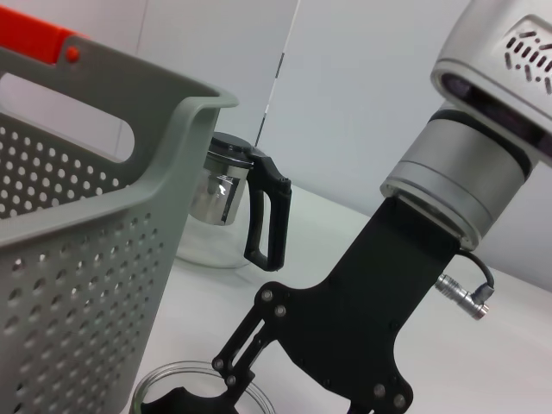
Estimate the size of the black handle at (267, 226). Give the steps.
Actual span ≈ 10.7 cm
Edge pixels: (266, 270), (270, 158)
Span in pixels = √((270 - 266)² + (270 - 158)²) = 112 px
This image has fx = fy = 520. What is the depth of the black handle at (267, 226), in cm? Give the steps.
Distance = focal length × actual span / span in pixels = 520 × 10.7 / 112 = 49.7 cm
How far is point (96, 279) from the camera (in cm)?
20.8
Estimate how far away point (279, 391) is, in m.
0.371
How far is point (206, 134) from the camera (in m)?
0.244
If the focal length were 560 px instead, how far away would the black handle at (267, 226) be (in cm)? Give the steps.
Distance = focal length × actual span / span in pixels = 560 × 10.7 / 112 = 53.5 cm
